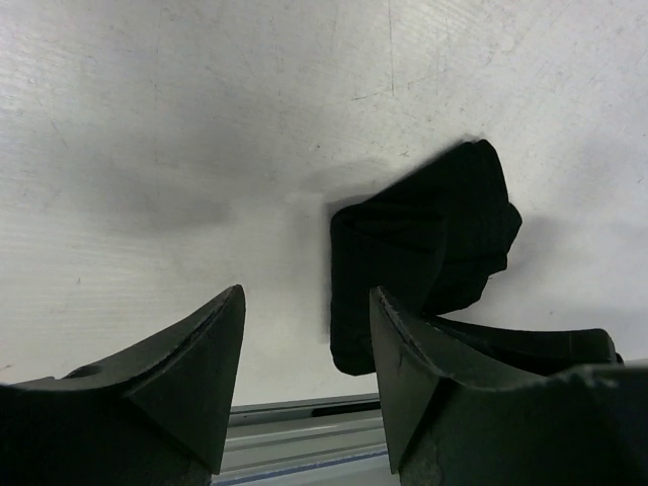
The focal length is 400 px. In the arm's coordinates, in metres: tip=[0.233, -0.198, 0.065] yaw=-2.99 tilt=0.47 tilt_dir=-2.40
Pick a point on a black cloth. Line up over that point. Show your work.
Black cloth: at (428, 240)
Where the gripper would land: (269, 222)
Gap right in the image ≈ 0.086 m
Gap up in the image ≈ -0.025 m
Image right, in the arm's axes = (cos(yaw), sin(yaw)) = (cos(-2.99), sin(-2.99)) = (-0.989, -0.151)
Image up, in the arm's axes = (-sin(yaw), cos(yaw)) = (0.151, -0.989)
Move = gap right × image right + gap up × image up = 0.086 × (-0.989, -0.151) + (-0.025) × (0.151, -0.989) = (-0.089, 0.012) m
Target = tip + move = (0.233, -0.198) + (-0.089, 0.012) = (0.144, -0.186) m
Distance to move = √((-0.089)² + 0.012²) = 0.090 m
Lined up already (within 0.02 m)? 0.090 ≥ 0.02, so no
